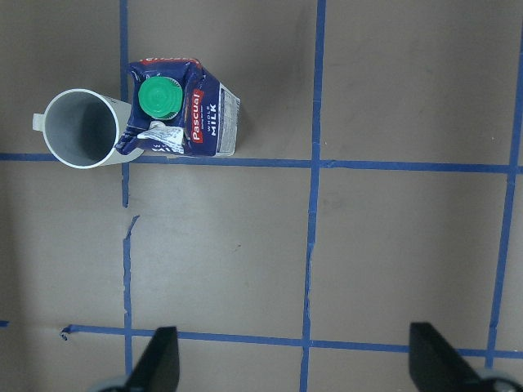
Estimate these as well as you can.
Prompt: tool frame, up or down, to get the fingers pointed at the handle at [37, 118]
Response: In the gripper's frame, pointing straight at the handle at [37, 118] requires the gripper to move up.

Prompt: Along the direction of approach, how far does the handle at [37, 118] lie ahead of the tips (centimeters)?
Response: The forward distance from the fingertips along the gripper's pointing direction to the handle at [37, 118] is 26.0cm.

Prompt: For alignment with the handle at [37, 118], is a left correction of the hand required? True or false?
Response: True

